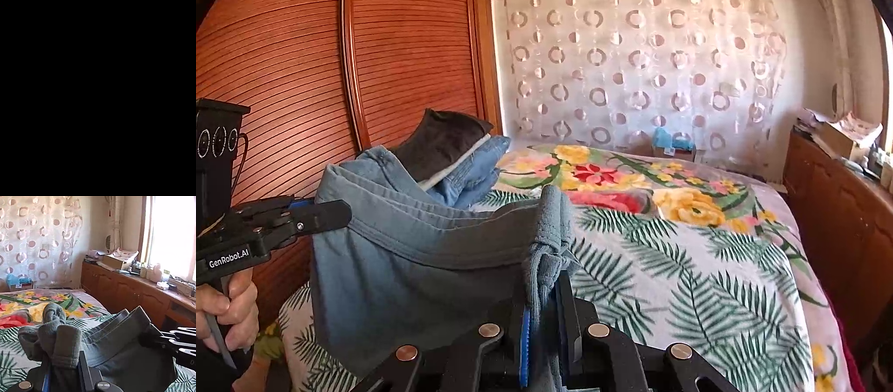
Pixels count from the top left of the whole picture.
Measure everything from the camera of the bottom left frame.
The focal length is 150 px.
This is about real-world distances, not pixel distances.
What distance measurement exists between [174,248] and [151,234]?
38.2cm

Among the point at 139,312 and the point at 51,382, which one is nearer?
the point at 51,382

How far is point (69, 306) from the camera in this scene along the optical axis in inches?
49.26

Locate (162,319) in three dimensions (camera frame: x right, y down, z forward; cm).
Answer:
(63.5, 21.8, 142.3)

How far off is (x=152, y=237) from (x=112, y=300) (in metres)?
1.046

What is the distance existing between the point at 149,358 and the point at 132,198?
2.366 metres

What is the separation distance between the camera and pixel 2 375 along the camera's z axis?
228mm

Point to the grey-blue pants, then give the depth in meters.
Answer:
(121,350), 0.169 meters

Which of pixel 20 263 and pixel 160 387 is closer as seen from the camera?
pixel 160 387

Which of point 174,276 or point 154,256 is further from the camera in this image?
point 154,256

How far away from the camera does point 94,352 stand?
15.2 cm

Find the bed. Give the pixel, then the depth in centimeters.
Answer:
(8, 350), 29.9 centimeters

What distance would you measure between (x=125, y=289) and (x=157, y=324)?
1.796 ft

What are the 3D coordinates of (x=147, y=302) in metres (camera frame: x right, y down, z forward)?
(0.517, 0.076, 1.554)

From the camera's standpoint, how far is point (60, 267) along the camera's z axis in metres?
2.176

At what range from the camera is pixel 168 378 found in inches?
6.50

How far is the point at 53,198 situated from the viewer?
5.904ft

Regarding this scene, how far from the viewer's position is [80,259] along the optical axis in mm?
2343

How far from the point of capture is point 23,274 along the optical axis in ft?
6.231
